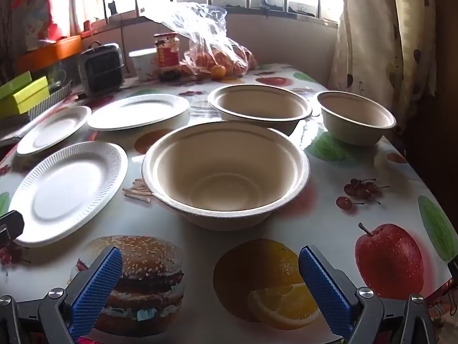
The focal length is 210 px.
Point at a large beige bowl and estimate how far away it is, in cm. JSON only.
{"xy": [226, 174], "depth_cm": 21.3}
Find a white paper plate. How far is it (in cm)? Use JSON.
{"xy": [149, 109], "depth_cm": 35.8}
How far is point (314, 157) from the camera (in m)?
0.234
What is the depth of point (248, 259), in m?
0.146
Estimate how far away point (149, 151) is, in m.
0.173
